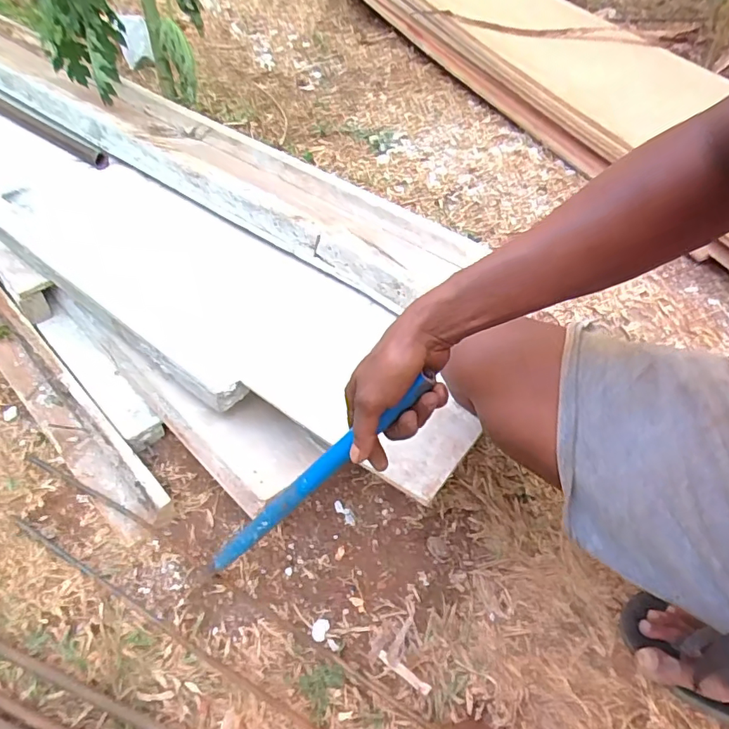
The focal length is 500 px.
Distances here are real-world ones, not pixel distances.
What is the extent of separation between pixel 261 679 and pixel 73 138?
3.732ft

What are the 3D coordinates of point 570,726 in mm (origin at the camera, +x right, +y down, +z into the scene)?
(220, 387, 536)

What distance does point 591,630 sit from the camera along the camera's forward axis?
23.65 inches

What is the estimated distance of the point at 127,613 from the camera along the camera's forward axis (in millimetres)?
638

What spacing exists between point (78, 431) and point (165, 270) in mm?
385

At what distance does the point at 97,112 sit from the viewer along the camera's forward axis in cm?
109.2

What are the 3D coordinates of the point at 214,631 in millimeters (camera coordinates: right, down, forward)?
(-187, 333, 626)

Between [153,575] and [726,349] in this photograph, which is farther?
[726,349]

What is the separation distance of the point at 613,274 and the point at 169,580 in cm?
64.5

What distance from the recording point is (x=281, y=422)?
73.4 centimetres

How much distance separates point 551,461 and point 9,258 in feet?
3.252

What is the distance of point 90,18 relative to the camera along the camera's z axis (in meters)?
1.254

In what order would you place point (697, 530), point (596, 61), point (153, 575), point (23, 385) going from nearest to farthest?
point (697, 530) → point (153, 575) → point (23, 385) → point (596, 61)

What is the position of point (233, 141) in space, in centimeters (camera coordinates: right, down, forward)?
(-31.9, -54.3, 122.2)

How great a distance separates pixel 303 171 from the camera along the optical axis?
3.657ft

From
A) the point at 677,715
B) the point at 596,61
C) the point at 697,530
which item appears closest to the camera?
the point at 697,530

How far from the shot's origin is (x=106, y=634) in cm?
61.8

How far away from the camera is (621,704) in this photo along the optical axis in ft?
1.787

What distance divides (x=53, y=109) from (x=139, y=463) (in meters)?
0.927

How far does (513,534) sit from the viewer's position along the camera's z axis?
0.685 meters

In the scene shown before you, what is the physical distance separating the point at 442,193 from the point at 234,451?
86.6 cm

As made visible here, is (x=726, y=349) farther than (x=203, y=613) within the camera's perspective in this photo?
Yes

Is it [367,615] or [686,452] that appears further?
[367,615]
